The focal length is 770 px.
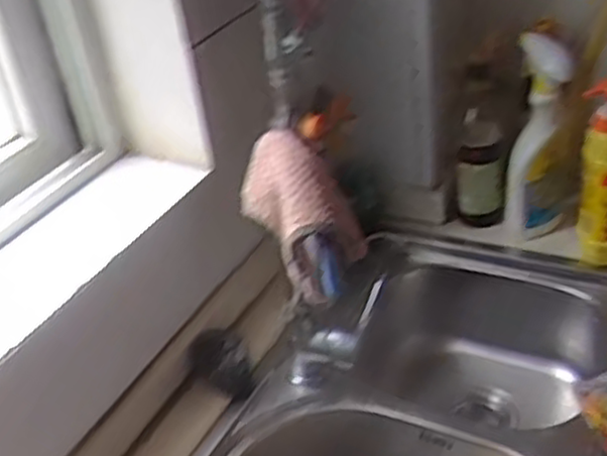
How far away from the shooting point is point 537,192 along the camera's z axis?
1047mm

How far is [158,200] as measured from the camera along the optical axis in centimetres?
105.0

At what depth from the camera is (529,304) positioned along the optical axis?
1.101m

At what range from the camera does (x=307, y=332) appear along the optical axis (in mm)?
904

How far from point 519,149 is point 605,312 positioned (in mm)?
244

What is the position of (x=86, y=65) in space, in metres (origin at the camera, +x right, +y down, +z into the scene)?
(-0.264, -0.198, 0.950)

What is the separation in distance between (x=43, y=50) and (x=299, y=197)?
0.481 meters

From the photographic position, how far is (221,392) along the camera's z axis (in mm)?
932

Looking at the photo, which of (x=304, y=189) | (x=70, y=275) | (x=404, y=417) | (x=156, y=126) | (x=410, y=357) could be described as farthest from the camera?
(x=410, y=357)

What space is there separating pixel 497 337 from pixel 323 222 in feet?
2.135

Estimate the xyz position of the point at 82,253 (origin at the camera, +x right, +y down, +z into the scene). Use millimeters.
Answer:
(-306, 36, 1078)

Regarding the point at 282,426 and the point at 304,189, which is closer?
the point at 304,189

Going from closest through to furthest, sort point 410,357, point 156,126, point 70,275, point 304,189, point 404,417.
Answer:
1. point 304,189
2. point 404,417
3. point 156,126
4. point 70,275
5. point 410,357

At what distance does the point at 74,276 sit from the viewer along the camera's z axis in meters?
1.086

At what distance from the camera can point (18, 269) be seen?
1.068 meters

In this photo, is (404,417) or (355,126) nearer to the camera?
(404,417)

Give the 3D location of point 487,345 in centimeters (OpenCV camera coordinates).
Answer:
(27.8, 17.7, 116.2)

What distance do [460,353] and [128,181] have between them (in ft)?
1.780

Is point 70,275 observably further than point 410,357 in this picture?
No

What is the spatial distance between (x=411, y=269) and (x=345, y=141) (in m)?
0.213

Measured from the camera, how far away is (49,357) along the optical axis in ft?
3.407

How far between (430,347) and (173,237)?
44.5cm

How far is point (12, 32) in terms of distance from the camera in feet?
2.995
